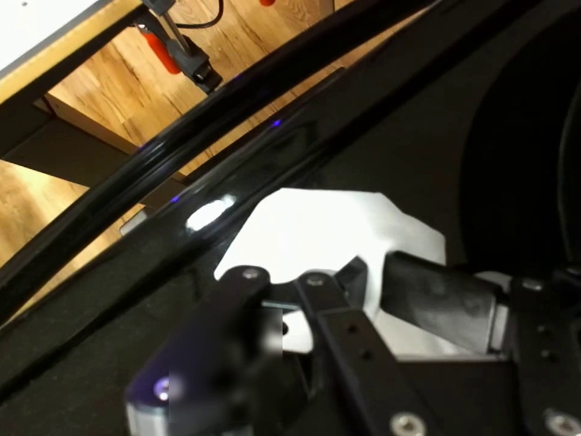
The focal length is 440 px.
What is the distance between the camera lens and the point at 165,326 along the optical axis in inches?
7.91

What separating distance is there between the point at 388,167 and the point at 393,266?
2.85 inches

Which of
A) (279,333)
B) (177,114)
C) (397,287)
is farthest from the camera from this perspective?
(177,114)

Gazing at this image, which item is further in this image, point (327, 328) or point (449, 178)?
point (449, 178)

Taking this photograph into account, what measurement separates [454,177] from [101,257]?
16.3cm

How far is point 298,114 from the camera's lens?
203 millimetres

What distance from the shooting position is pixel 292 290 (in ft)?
0.401

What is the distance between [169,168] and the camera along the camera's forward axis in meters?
0.292

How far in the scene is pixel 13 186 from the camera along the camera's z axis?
1.198 meters

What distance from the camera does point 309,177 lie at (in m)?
0.202

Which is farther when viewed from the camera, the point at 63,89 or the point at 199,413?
the point at 63,89

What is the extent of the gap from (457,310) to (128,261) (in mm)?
143

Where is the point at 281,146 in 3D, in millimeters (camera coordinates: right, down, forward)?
(-4, -32, 201)

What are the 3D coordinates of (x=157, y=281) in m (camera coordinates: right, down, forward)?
(-0.060, 0.029, 0.203)

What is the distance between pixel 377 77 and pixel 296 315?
13.0 cm

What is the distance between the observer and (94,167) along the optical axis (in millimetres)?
625

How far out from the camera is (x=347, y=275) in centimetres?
13.3

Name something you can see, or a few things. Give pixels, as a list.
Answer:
- napkin (322,227)
